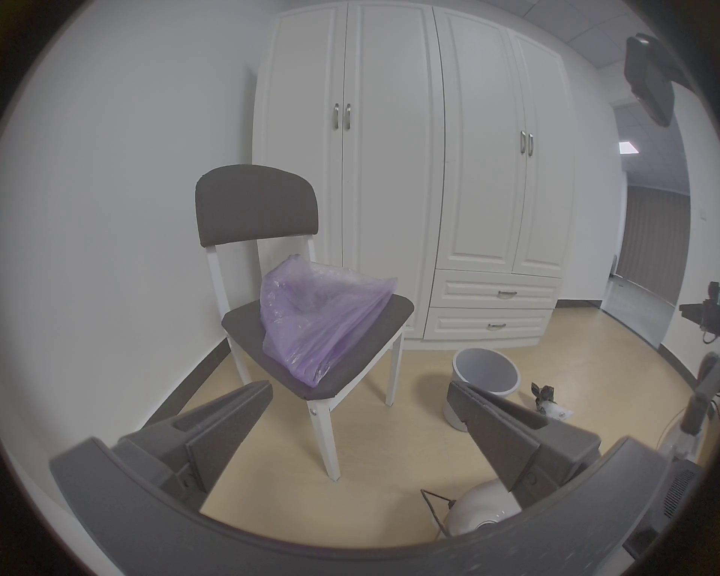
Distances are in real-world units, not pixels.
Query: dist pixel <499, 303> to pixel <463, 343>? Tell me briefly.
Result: About 28.4 centimetres, straight-line.
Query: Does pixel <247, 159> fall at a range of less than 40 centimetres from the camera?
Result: nope
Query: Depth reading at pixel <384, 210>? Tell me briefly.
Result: 73.3 centimetres.
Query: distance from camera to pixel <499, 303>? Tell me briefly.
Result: 83.6 centimetres from the camera.
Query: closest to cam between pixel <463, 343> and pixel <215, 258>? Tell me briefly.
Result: Pixel <215, 258> sits closer.
